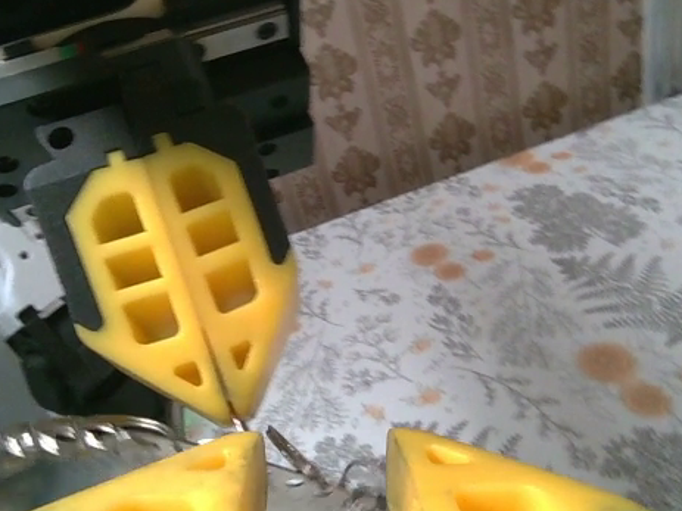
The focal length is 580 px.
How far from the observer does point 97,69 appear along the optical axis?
0.13 m

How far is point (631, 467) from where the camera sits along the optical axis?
1.178 feet

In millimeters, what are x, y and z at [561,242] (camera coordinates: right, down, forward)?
(214, -13, 566)

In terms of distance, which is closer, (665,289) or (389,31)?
(665,289)

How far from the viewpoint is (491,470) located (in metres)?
0.08

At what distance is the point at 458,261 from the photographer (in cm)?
58.1

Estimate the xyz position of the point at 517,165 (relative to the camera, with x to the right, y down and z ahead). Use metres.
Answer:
(0.219, -0.112, 0.720)

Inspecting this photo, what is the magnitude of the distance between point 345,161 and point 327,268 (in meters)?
0.20

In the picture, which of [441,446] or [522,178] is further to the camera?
[522,178]

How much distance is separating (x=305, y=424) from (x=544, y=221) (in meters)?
0.33

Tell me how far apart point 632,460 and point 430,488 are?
350 millimetres

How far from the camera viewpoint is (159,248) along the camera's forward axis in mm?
125

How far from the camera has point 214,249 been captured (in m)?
0.13

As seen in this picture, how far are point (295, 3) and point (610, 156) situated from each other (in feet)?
2.06

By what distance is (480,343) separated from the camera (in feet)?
1.57

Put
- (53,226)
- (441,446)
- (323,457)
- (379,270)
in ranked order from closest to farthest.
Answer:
(441,446), (53,226), (323,457), (379,270)

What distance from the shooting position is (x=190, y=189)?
13.2 centimetres

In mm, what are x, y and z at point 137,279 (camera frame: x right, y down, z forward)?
(-47, 5, 130)

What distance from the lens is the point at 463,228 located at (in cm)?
63.0

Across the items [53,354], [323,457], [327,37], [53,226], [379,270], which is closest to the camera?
[53,226]

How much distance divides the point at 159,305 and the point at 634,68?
0.88 metres

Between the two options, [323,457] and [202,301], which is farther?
[323,457]

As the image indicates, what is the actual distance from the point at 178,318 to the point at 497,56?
732 millimetres
